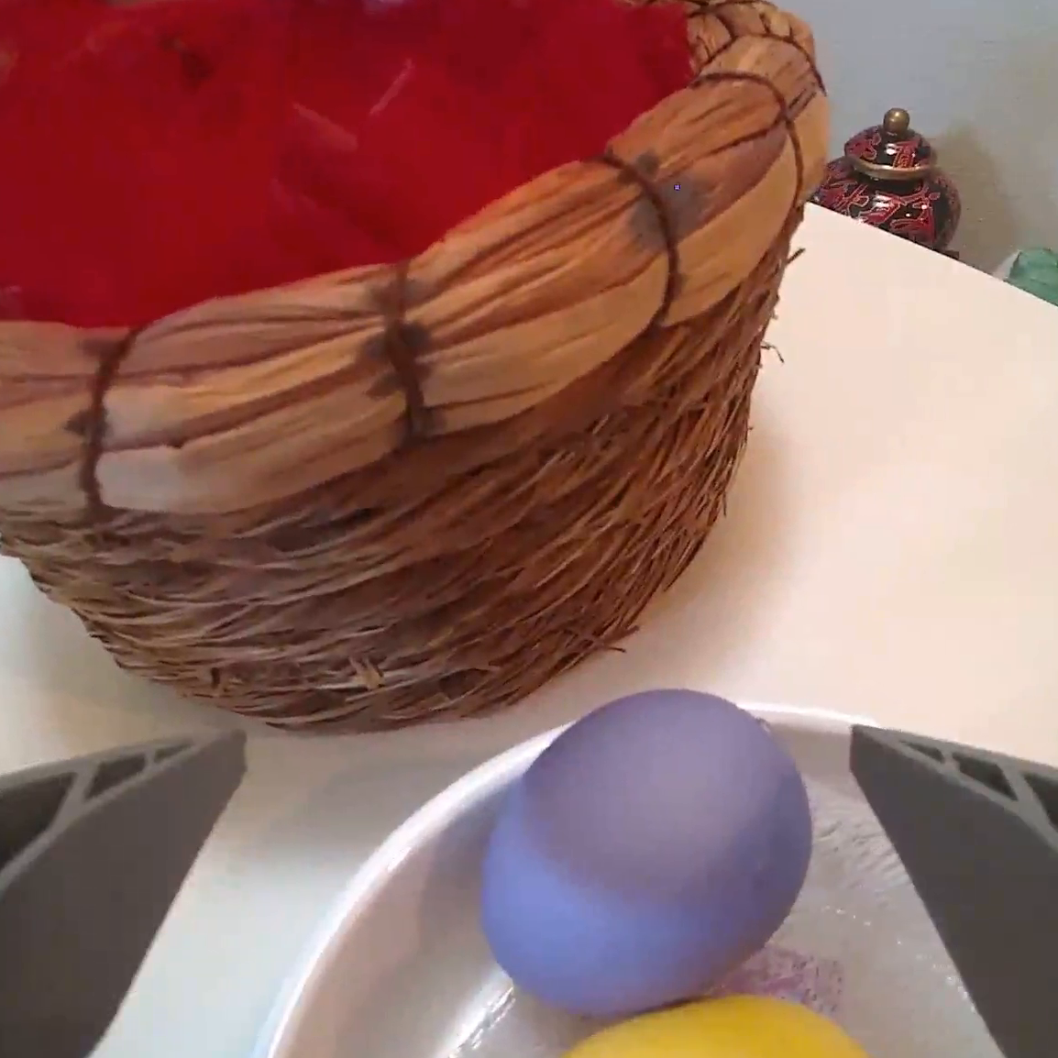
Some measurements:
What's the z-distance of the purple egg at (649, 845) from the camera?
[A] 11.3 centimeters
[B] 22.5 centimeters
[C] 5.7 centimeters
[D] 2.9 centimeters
[A]
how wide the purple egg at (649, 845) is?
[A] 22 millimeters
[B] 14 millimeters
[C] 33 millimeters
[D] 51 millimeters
[D]
